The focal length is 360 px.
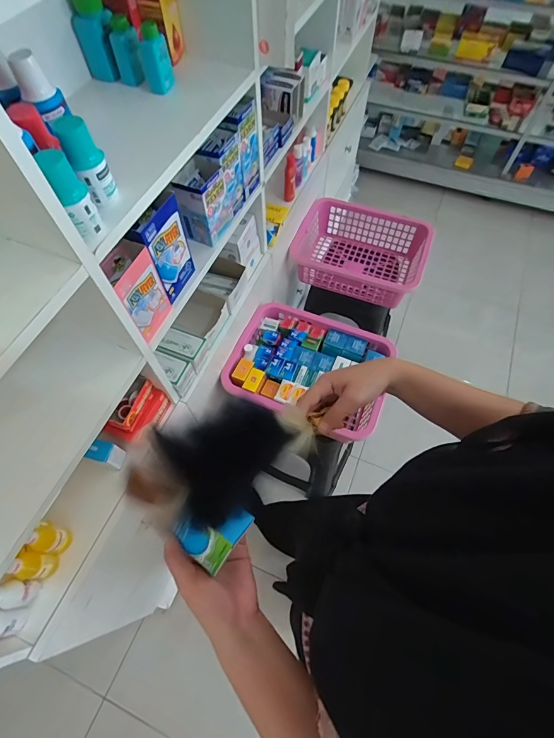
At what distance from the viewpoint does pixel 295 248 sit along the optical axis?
1217 millimetres

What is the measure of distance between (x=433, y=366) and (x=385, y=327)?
857 millimetres

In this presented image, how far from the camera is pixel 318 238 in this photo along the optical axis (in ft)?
4.213

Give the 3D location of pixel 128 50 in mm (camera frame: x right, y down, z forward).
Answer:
(-234, -502, 574)

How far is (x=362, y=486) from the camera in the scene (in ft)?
4.585

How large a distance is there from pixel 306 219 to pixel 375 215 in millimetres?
230

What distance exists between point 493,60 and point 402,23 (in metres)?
0.479

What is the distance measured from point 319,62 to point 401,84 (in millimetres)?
1383

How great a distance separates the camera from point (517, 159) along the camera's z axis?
6.443 feet

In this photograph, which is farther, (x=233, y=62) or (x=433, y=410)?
(x=233, y=62)

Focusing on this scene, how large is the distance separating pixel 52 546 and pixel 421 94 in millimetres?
2465

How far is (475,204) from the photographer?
79.36 inches

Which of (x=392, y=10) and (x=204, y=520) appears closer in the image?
(x=204, y=520)

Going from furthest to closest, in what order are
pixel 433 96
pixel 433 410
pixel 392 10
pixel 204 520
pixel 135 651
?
pixel 433 96
pixel 392 10
pixel 135 651
pixel 433 410
pixel 204 520

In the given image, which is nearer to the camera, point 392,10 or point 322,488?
point 322,488

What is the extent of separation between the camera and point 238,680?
0.319m

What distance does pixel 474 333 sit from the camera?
2.089 metres

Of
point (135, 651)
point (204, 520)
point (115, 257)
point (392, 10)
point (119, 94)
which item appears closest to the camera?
point (204, 520)

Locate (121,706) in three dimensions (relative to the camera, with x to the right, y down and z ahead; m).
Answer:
(-0.446, 0.969, 1.045)

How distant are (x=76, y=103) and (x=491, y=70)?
2014 mm

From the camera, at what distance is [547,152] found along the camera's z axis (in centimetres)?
189.2

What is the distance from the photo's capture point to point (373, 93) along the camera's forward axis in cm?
182.7

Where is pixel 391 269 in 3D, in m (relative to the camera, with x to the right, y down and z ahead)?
(0.406, -0.355, 1.292)
